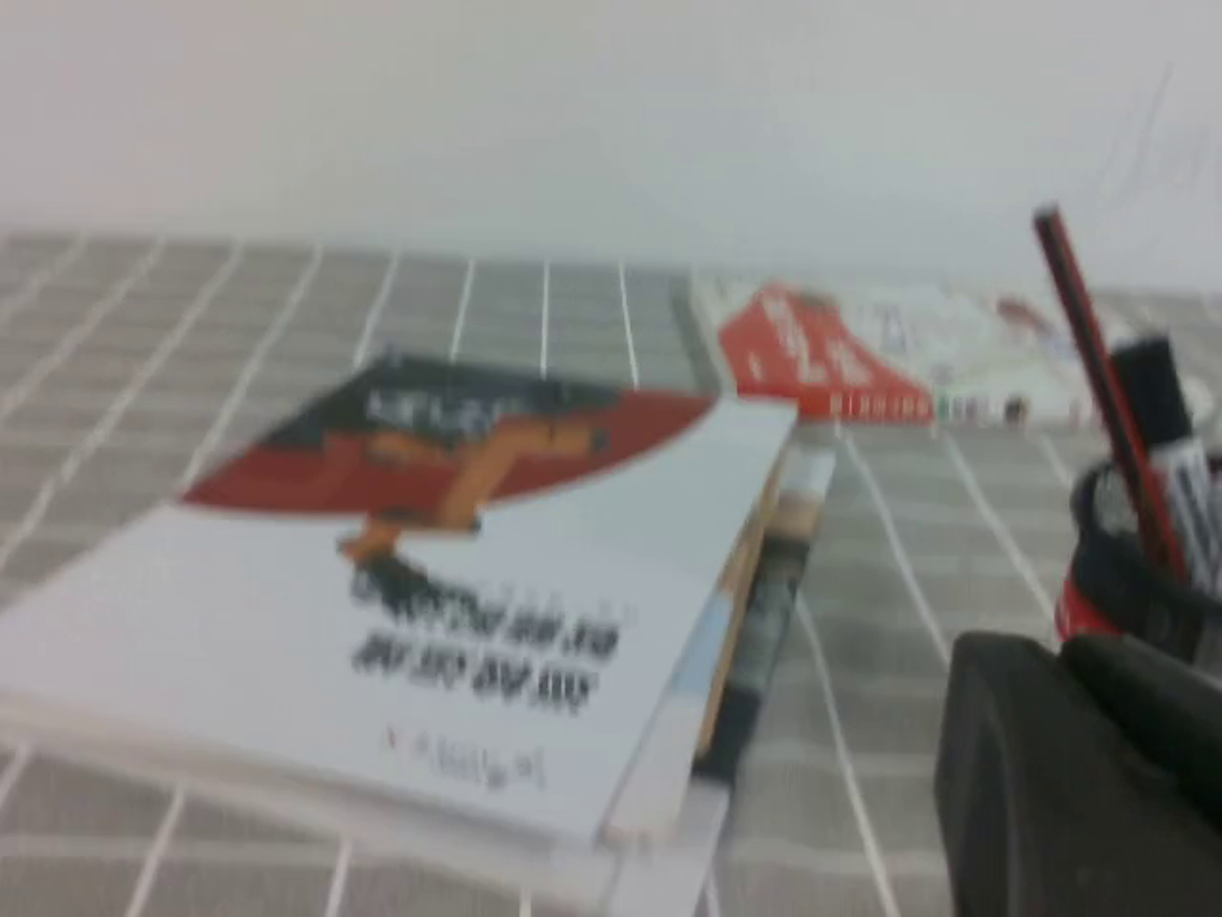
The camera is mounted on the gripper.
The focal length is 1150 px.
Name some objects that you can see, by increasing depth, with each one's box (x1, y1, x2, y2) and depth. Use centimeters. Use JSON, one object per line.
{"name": "black pen holder", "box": [1056, 462, 1222, 663], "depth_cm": 28.8}
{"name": "red pen", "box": [1035, 206, 1188, 583], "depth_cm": 30.6}
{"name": "black marker", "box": [1111, 336, 1222, 596], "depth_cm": 30.9}
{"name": "red and white booklet", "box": [0, 355, 794, 841], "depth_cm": 39.1}
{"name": "red and white booklet", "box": [691, 277, 1098, 426], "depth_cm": 61.0}

